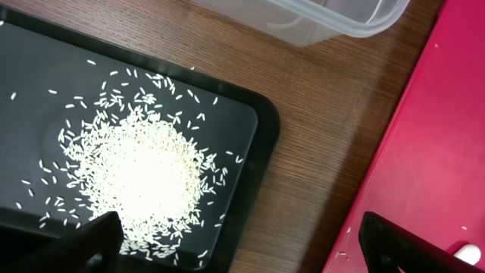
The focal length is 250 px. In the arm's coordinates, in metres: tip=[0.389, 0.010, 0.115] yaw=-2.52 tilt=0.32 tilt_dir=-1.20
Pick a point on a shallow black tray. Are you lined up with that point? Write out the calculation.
Shallow black tray: at (265, 122)
Where the gripper would land: (230, 154)
Error right in the picture ≈ 0.030 m
Error up in the picture ≈ 0.029 m
Picture right, in the arm's axes = (cos(yaw), sin(yaw)) = (cos(-2.52), sin(-2.52)) = (-0.813, -0.582)
Picture up, in the arm's axes = (-sin(yaw), cos(yaw)) = (0.582, -0.813)
Move = error right · picture right + error up · picture up = 0.030 · (-0.813, -0.582) + 0.029 · (0.582, -0.813) = (-0.008, -0.041) m
Target = tip + move = (0.389, 0.010) + (-0.008, -0.041) = (0.381, -0.031) m
Length of the move = √((-0.008)² + (-0.041)²) = 0.042 m
Lined up (within 0.02 m)? 0.042 ≥ 0.02, so no
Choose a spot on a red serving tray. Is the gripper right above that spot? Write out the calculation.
Red serving tray: at (423, 186)
Where the gripper would land: (230, 154)
Error right in the picture ≈ 0.192 m
Error up in the picture ≈ -0.036 m
Picture right, in the arm's axes = (cos(yaw), sin(yaw)) = (cos(-2.52), sin(-2.52)) = (-0.813, -0.582)
Picture up, in the arm's axes = (-sin(yaw), cos(yaw)) = (0.582, -0.813)
Move = error right · picture right + error up · picture up = 0.192 · (-0.813, -0.582) + (-0.036) · (0.582, -0.813) = (-0.177, -0.082) m
Target = tip + move = (0.389, 0.010) + (-0.177, -0.082) = (0.212, -0.072) m
Length of the move = √((-0.177)² + (-0.082)²) = 0.195 m
Lined up (within 0.02 m)? 0.195 ≥ 0.02, so no
